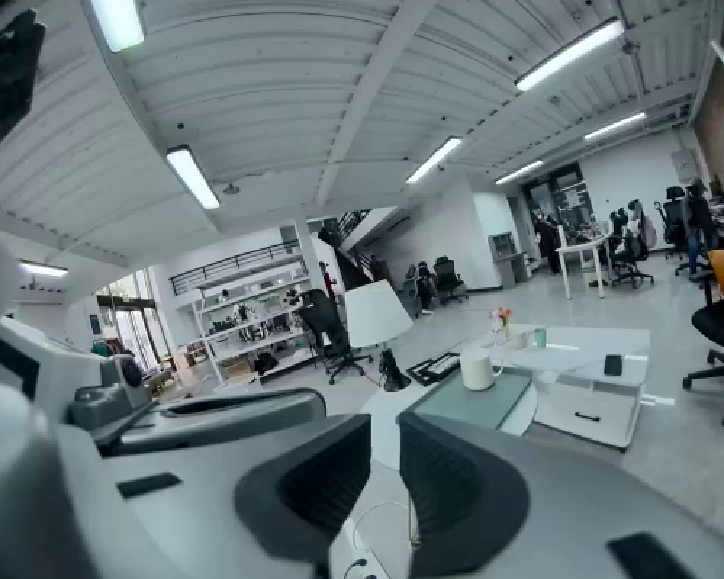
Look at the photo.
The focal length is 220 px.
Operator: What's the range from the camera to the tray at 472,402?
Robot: ~0.46 m
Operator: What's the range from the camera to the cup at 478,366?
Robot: ~0.48 m
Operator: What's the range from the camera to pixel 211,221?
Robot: ~3.04 m
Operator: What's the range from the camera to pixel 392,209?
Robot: ~4.83 m
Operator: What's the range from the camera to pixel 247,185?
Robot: ~2.75 m
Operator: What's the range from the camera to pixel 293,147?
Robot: ~2.39 m
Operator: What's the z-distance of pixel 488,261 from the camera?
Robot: ~4.36 m
